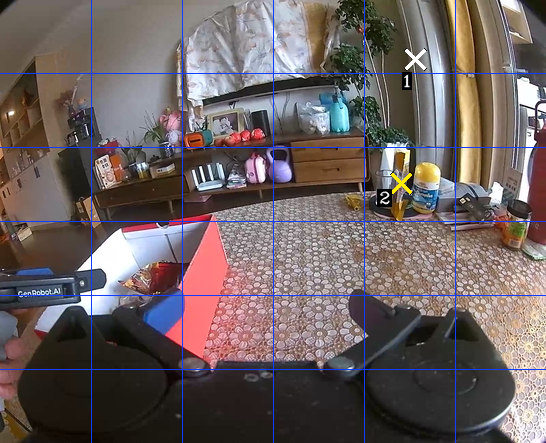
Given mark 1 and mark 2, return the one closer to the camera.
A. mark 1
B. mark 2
B

